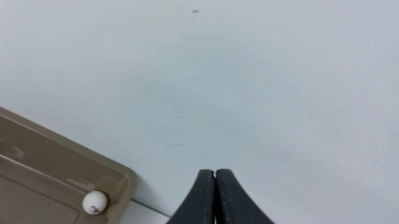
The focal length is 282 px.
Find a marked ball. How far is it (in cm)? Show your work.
Pixel: (95, 202)
Edges: (86, 194), (102, 210)
Size in pixels = √((102 - 86)² + (210 - 194)²) = 23 px
True size ≈ 4.0 cm
Distance = focal length · true size / size in pixels = 282 · 4.0 / 23 = 49.0 cm
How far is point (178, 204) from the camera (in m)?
0.524
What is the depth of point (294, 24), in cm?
22.1
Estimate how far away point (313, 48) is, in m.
0.230
